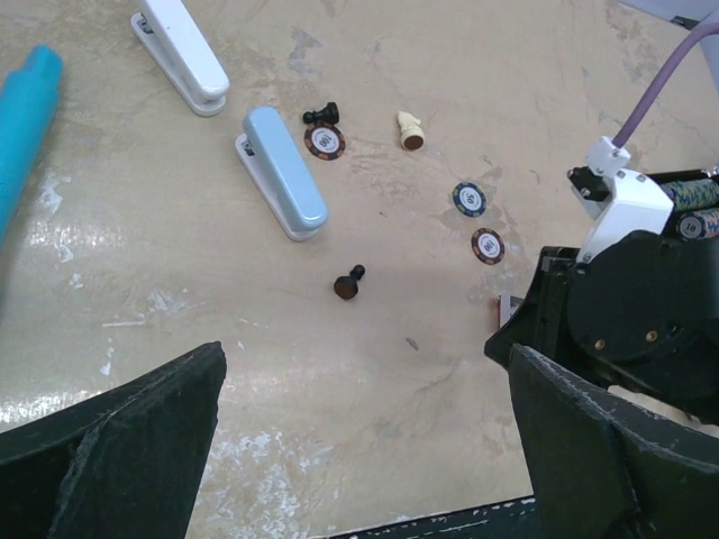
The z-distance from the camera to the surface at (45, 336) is 33 centimeters.
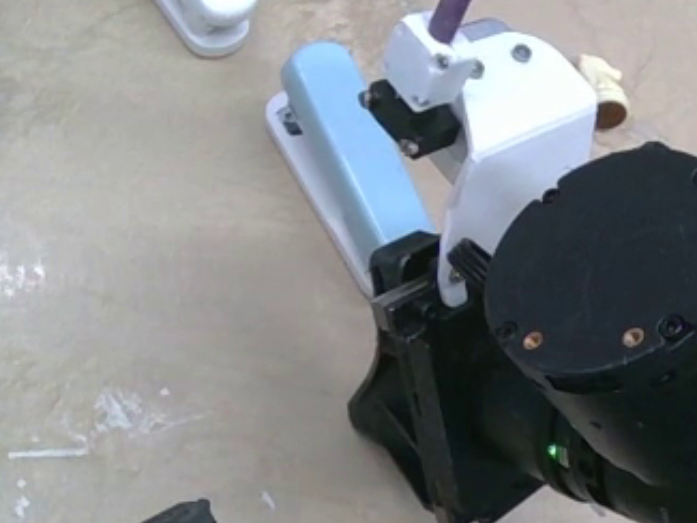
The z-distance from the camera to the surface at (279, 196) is 43 centimeters.
